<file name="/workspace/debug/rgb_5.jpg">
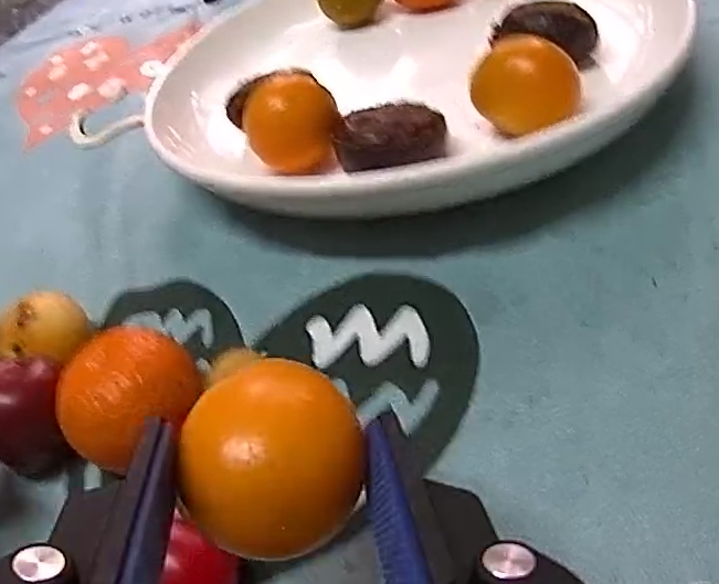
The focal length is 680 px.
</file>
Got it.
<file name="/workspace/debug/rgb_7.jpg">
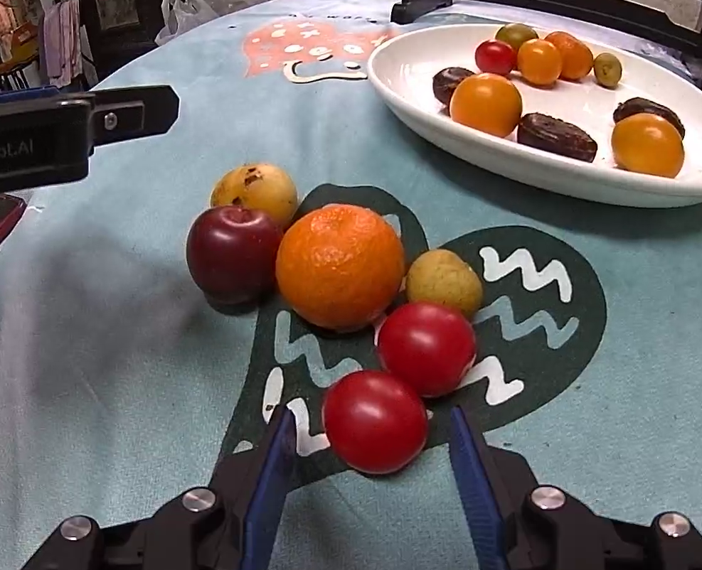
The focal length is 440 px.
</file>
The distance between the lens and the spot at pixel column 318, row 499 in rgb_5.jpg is 11.0 cm.
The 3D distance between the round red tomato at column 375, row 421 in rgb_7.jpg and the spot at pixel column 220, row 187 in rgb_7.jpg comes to 12.8 cm.
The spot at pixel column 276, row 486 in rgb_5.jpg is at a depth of 10.7 cm.
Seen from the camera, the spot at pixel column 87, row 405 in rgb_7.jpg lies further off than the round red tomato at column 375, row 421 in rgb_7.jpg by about 3.4 cm.
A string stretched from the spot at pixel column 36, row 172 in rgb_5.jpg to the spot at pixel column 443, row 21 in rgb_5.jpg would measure 24.6 cm.
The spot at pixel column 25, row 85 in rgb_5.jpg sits 44.8 cm from the camera.
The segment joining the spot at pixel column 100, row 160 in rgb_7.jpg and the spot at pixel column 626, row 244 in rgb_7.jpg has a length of 34.0 cm.
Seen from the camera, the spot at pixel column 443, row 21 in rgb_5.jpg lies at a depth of 34.2 cm.
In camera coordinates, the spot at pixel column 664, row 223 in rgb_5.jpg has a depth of 20.7 cm.
